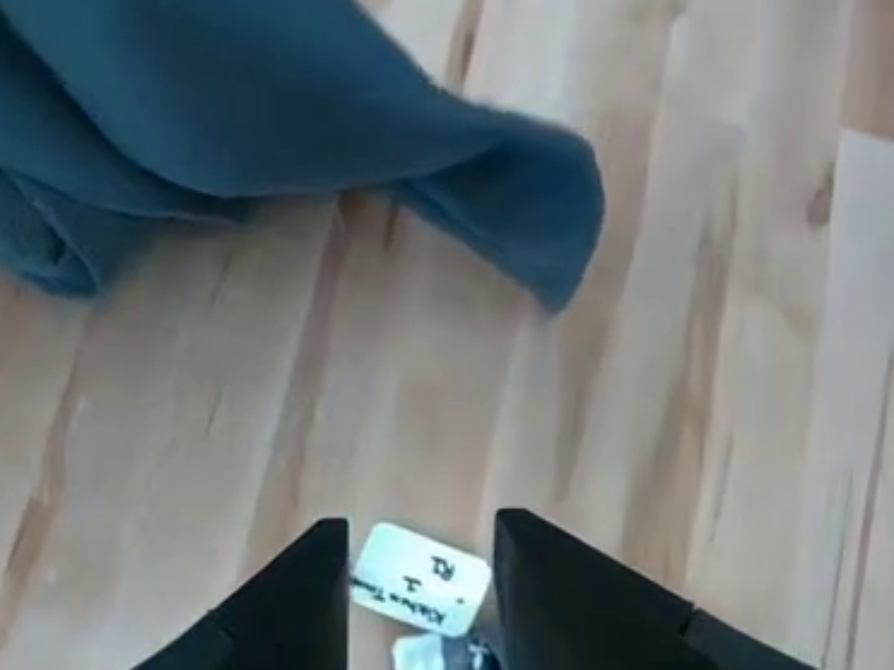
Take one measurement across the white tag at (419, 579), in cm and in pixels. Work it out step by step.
Physical span ≈ 3.4 cm
Endpoints: (403, 623), (435, 540)
Span in the image = √((435 − 403)² + (623 − 540)²) = 89 px
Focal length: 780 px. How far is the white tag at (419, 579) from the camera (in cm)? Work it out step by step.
Depth = focal length × physical span ÷ span in the image = 780 × 3.4 ÷ 89 = 29.8 cm
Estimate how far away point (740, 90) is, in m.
0.362
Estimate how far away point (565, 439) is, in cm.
32.5
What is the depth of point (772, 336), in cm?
34.1
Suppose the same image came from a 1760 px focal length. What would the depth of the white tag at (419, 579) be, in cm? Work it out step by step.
Depth = focal length × physical span ÷ span in the image = 1760 × 3.4 ÷ 89 = 67.2 cm
